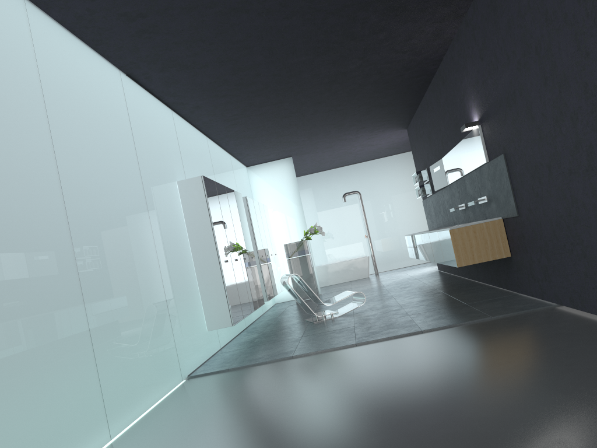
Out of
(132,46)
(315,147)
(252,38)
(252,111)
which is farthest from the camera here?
(315,147)

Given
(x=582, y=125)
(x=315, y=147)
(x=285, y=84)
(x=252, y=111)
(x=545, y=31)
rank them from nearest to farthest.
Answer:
(x=582, y=125)
(x=545, y=31)
(x=285, y=84)
(x=252, y=111)
(x=315, y=147)

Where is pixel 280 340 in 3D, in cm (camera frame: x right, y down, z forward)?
(-27, 153, 752)

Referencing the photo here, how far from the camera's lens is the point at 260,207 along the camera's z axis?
12222mm

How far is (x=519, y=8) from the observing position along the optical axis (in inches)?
202

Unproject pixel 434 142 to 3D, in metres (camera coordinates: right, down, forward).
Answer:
(2.77, -1.89, 10.55)

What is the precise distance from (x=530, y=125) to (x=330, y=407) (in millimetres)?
3676

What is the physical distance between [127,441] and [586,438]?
129 inches

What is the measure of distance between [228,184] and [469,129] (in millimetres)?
5448

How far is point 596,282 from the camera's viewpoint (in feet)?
15.6

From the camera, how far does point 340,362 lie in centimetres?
535

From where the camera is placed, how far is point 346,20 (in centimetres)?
619

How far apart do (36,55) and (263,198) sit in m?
9.67

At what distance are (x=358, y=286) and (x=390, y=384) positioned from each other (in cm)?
982

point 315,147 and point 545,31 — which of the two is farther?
point 315,147

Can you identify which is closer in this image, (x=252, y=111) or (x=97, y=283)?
(x=97, y=283)

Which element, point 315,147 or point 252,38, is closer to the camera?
point 252,38

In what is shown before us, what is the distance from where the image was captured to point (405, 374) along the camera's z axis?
14.3 ft

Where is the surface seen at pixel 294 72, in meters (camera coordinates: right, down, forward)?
(-0.06, -2.39, 7.60)

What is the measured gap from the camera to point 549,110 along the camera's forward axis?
4956 mm

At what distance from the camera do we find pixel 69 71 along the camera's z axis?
16.1 ft

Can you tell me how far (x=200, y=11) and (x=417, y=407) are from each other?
4.27 m

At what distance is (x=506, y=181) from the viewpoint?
6580mm
